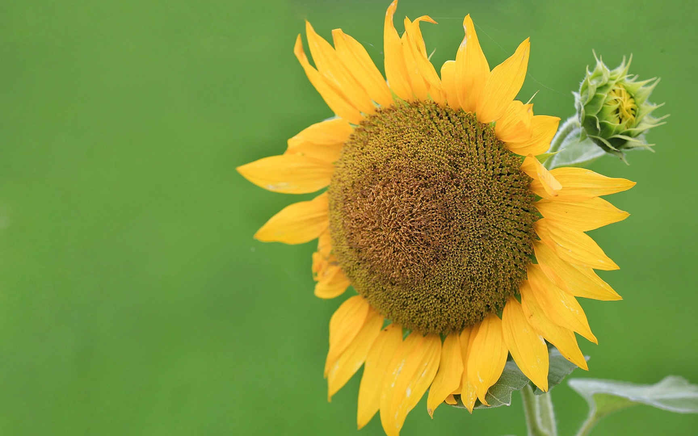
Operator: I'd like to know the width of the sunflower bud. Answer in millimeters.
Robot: 58mm
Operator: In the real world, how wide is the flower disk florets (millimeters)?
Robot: 130mm
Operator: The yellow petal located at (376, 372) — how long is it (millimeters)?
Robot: 70mm
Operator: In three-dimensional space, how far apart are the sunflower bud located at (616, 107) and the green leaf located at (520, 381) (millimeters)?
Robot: 164mm
